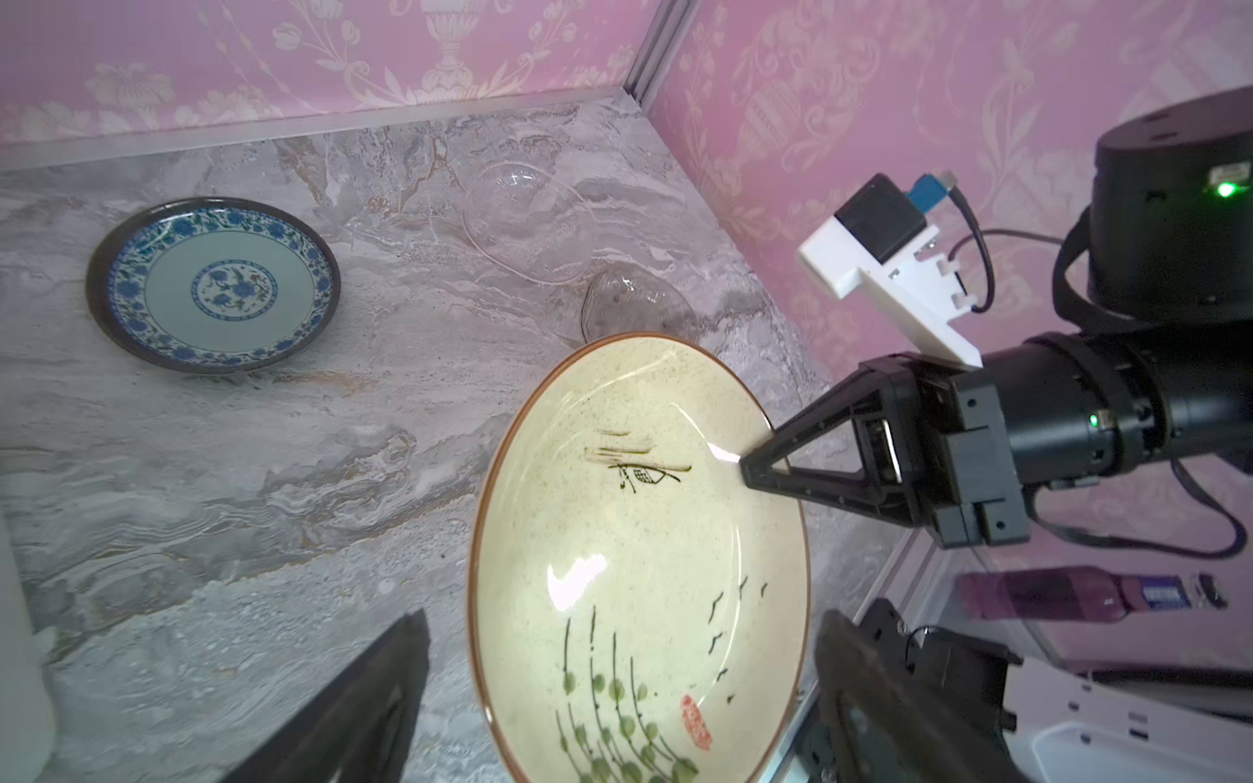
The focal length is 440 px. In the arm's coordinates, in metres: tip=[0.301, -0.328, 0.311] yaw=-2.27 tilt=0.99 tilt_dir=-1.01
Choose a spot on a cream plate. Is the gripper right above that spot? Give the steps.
Cream plate: at (637, 562)
Spot straight below the gripper: (531, 626)
Offset right in the picture ≈ 0.050 m
Offset up in the picture ≈ 0.023 m
Picture right, in the arm's axes = (cos(yaw), sin(yaw)) = (cos(-2.27), sin(-2.27)) = (-0.644, -0.765)
Picture up, in the arm's axes = (-sin(yaw), cos(yaw)) = (0.765, -0.644)
Move = offset right * picture right + offset up * picture up = 0.050 * (-0.644, -0.765) + 0.023 * (0.765, -0.644) = (-0.015, -0.053) m
Target = tip + move = (0.301, -0.328) + (-0.015, -0.053) = (0.286, -0.381) m
Length of the move = sqrt((-0.015)^2 + (-0.053)^2) = 0.055 m
Lined up (within 0.02 m)? 0.055 >= 0.02, so no
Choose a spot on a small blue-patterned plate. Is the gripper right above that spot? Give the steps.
Small blue-patterned plate: at (213, 285)
Spot straight below the gripper: (531, 626)
Offset right in the picture ≈ -0.222 m
Offset up in the picture ≈ 0.227 m
Picture right, in the arm's axes = (cos(yaw), sin(yaw)) = (cos(-2.27), sin(-2.27)) = (-0.644, -0.765)
Picture up, in the arm's axes = (-sin(yaw), cos(yaw)) = (0.765, -0.644)
Move = offset right * picture right + offset up * picture up = -0.222 * (-0.644, -0.765) + 0.227 * (0.765, -0.644) = (0.317, 0.024) m
Target = tip + move = (0.301, -0.328) + (0.317, 0.024) = (0.618, -0.304) m
Length of the move = sqrt(0.317^2 + 0.024^2) = 0.318 m
Lined up (within 0.02 m)? 0.318 >= 0.02, so no
